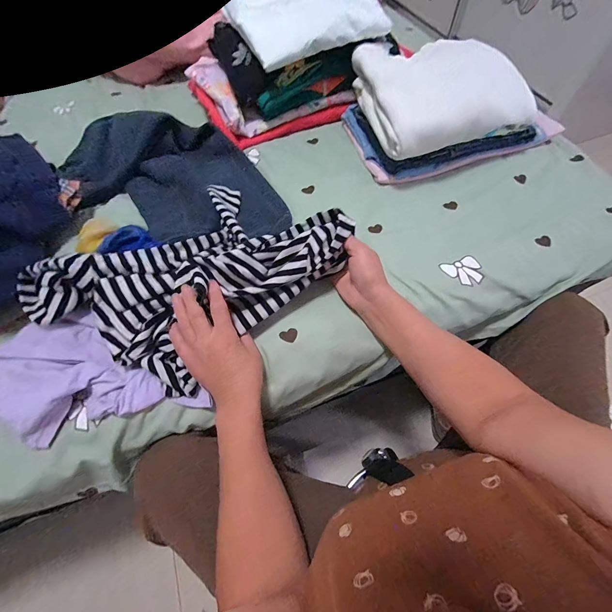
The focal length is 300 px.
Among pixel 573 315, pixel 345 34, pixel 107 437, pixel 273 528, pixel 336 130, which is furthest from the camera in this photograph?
pixel 336 130

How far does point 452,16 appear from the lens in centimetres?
147.2

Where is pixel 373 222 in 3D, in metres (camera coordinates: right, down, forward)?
(0.123, -0.151, 0.550)

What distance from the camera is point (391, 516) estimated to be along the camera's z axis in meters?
0.290

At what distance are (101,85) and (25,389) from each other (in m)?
0.789

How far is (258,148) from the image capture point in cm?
63.9

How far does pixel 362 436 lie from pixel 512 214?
64.4cm

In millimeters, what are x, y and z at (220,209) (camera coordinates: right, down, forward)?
(-148, -166, 523)

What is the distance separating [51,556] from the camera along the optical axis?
778 mm

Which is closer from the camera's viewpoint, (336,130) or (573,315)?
(573,315)

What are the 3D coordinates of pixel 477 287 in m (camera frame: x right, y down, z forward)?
(0.266, -0.028, 0.471)

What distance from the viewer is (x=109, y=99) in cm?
74.9

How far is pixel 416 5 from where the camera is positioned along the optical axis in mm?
1537

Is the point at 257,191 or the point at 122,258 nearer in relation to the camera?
the point at 122,258

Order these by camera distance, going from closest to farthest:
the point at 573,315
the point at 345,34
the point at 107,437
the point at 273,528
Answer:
the point at 273,528, the point at 107,437, the point at 573,315, the point at 345,34

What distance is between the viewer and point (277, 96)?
0.614 meters

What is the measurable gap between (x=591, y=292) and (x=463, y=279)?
3.249 ft

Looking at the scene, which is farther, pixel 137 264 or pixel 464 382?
pixel 137 264

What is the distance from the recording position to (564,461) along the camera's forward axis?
0.256m

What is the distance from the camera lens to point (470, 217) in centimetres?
53.9

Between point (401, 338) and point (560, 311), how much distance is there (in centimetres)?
29.1

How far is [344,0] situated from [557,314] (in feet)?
2.185

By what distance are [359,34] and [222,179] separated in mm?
364
